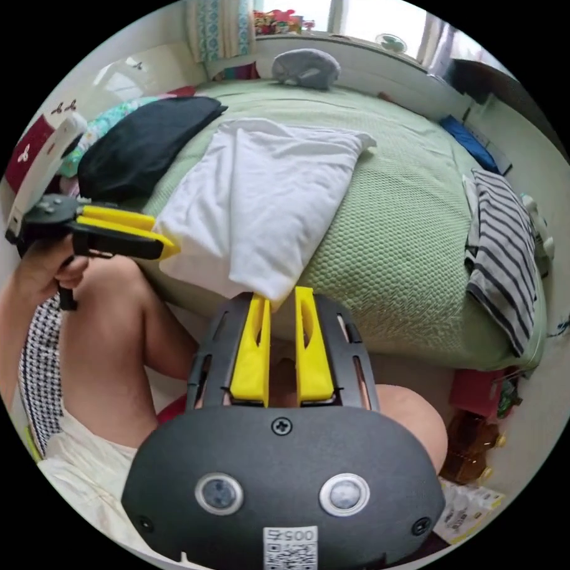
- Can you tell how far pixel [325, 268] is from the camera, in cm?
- 17.5 centimeters
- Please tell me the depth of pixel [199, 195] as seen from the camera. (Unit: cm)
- 18.3 centimeters
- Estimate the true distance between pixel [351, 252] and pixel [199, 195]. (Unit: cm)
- 18.9 centimeters
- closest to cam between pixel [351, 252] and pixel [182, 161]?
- pixel [351, 252]
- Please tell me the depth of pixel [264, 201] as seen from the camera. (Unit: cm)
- 16.6 centimeters
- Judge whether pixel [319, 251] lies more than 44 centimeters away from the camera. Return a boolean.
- false
